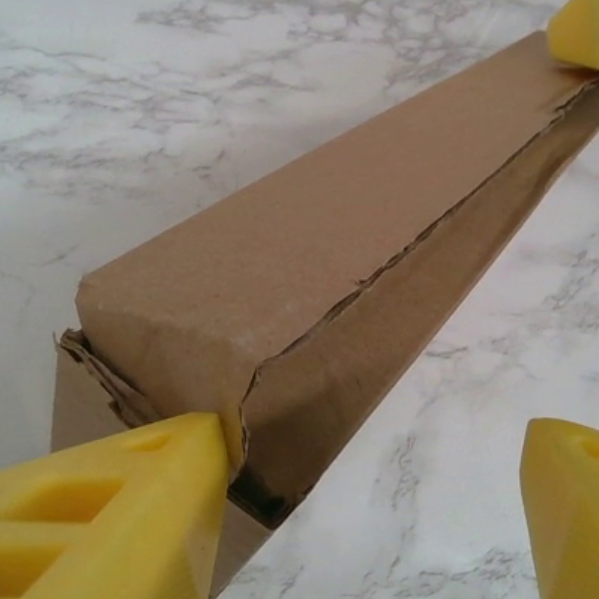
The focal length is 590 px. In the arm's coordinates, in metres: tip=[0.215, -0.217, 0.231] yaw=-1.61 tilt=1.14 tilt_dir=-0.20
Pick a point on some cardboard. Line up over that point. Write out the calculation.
Cardboard: at (278, 310)
Spot straight below the gripper: (224, 579)
Gap right in the image ≈ -0.019 m (as if seen from straight overhead; perspective puts the point's pixel right of the landing spot)
Gap up in the image ≈ 0.022 m
Image right, in the arm's axes = (cos(yaw), sin(yaw)) = (cos(-1.61), sin(-1.61)) = (-0.039, -0.999)
Image up, in the arm's axes = (-sin(yaw), cos(yaw)) = (0.999, -0.039)
Move = gap right × image right + gap up × image up = -0.019 × (-0.039, -0.999) + 0.022 × (0.999, -0.039) = (0.023, 0.018) m
New position = tip + move = (0.215, -0.217) + (0.023, 0.018) = (0.238, -0.199) m
Length of the move = √(0.023² + 0.018²) = 0.029 m
Already lined up (within 0.02 m)? 0.029 ≥ 0.02, so no
